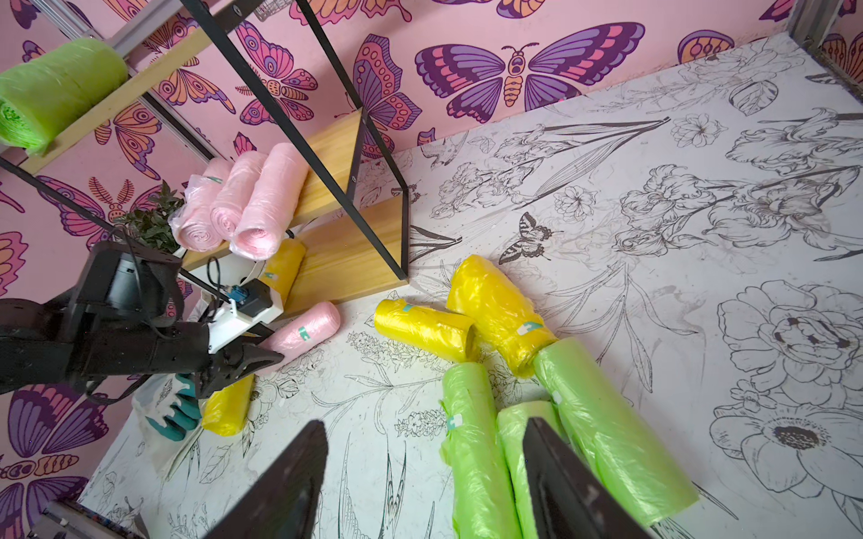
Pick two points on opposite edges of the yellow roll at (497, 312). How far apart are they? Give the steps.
Real size ≈ 12.9 cm
Edges: (455, 271), (537, 352)
Size in the image = √((537 − 455)² + (352 − 271)²) = 115 px
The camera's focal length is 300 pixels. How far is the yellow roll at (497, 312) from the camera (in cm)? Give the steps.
Depth = focal length × real size ÷ size in the image = 300 × 12.9 ÷ 115 = 33.7 cm
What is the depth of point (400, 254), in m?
0.50
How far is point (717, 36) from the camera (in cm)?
48.3
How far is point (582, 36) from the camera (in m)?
0.51
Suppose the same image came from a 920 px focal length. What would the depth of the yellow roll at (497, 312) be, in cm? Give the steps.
Depth = focal length × real size ÷ size in the image = 920 × 12.9 ÷ 115 = 103.2 cm
